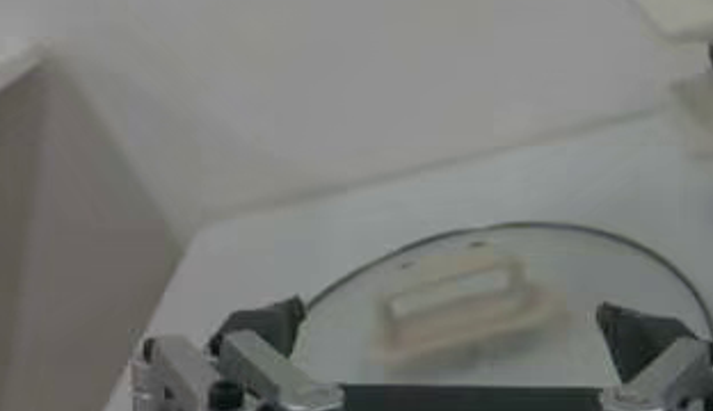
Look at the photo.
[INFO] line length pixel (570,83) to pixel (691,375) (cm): 52.2
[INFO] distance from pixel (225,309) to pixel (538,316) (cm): 26.5
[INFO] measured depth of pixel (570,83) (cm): 64.9
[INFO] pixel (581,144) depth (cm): 64.2
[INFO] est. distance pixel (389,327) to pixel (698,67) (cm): 38.8
